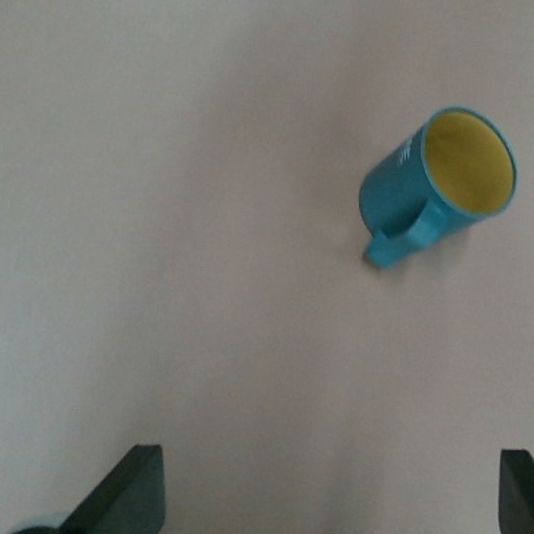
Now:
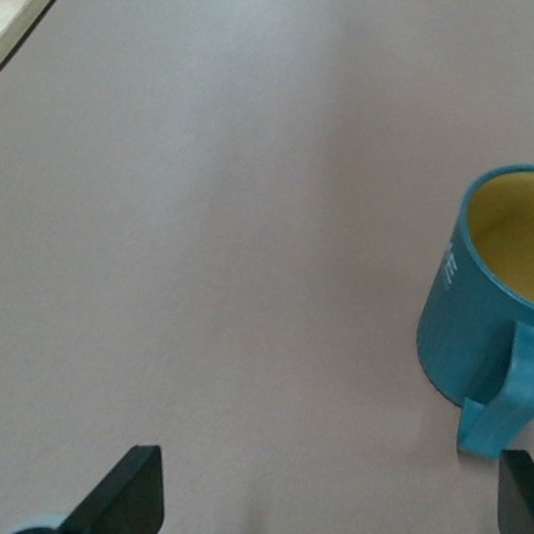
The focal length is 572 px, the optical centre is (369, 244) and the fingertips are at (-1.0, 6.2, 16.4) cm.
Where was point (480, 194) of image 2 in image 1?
[440, 118]
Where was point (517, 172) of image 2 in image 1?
[465, 113]
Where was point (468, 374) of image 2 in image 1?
[387, 217]
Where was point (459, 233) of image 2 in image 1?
[419, 136]
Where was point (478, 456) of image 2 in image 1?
[374, 263]
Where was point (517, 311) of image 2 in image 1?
[431, 193]
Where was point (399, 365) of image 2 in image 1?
[345, 195]
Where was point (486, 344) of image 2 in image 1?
[405, 205]
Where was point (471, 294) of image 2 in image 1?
[410, 174]
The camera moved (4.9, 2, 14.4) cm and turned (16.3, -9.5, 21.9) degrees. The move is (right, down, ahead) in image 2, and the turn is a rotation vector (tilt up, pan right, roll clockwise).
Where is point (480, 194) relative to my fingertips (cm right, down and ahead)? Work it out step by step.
Same point in image 1: (440, 118)
Lens distortion: small
Corrected for the turn = (440, 118) rotated by (-16.3, 9.5, -21.9) degrees = (512, 243)
Parallax in y = 243 - 194 = 49 px
Pixels from centre = 243 - 244 = -1 px
Depth = (focal length * move down - pixels from centre * move ahead) / parallax = (572 * 2 - (-1) * 14.4) / 49 = (1144 - (-14.4)) / 49 = 1158.4 / 49 = 23.6 cm
Right of the camera = (x - centre x) * depth / focal length = (480 - 369) * 23.6 / 572 = 4.6 cm
Down from the camera = (y - centre y) * depth / focal length = (194 - 244) * 23.6 / 572 = -2.1 cm
Offset = (right, down, depth) - fingertips = (4.6, -2.1, 23.6) - (-1.0, 6.2, 16.4) = (5.6, -8.3, 7.2) cm
If I closed now, would that point be between the fingertips? no
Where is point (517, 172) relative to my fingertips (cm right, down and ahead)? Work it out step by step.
Same point in image 1: (465, 113)
Lens distortion: small
Corrected for the turn = (465, 113) rotated by (-16.3, 9.5, -21.9) degrees = (533, 228)
Parallax in y = 228 - 172 = 56 px
Pixels from centre = 228 - 244 = -16 px
Depth = (focal length * move down - pixels from centre * move ahead) / parallax = (572 * 2 - (-16) * 14.4) / 56 = (1144 - (-230.4)) / 56 = 1374.4 / 56 = 24.5 cm
Right of the camera = (x - centre x) * depth / focal length = (517 - 369) * 24.5 / 572 = 6.3 cm
Down from the camera = (y - centre y) * depth / focal length = (172 - 244) * 24.5 / 572 = -3.1 cm
Offset = (right, down, depth) - fingertips = (6.3, -3.1, 24.5) - (-1.0, 6.2, 16.4) = (7.3, -9.3, 8.1) cm
If I closed now, would that point be between the fingertips? no
